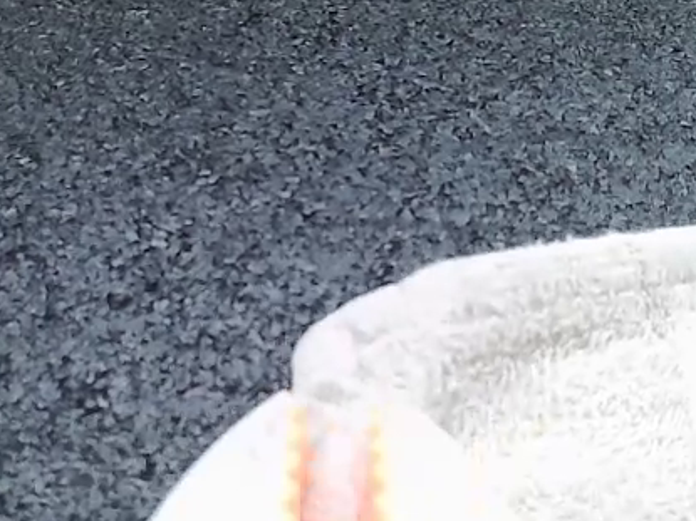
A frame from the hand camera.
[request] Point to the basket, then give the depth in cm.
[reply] I can't see the basket here.
